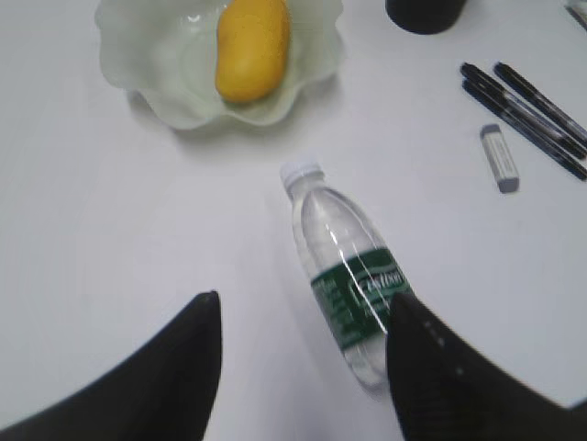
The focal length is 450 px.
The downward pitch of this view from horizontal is 68°.
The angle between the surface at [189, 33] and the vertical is 84°.
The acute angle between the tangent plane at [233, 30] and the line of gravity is 62°.
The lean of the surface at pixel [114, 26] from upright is 39°.
